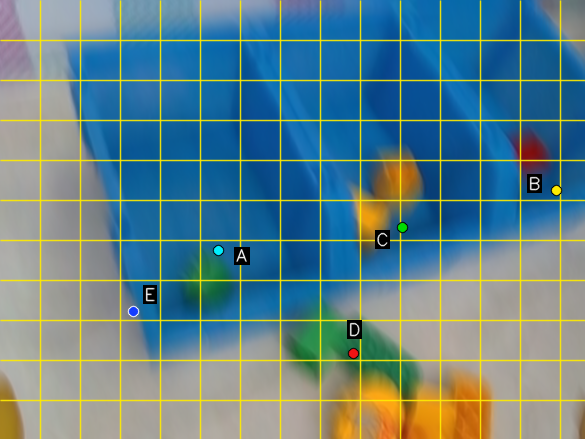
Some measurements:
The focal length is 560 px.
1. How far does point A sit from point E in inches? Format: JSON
{"value_in": 3.4}
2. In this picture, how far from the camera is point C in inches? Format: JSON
{"value_in": 21.0}
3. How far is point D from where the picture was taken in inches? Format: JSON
{"value_in": 17.5}
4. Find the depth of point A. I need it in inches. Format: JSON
{"value_in": 19.2}
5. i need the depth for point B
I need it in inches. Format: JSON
{"value_in": 23.1}
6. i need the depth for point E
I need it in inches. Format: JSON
{"value_in": 17.8}
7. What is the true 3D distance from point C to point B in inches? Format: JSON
{"value_in": 7.3}
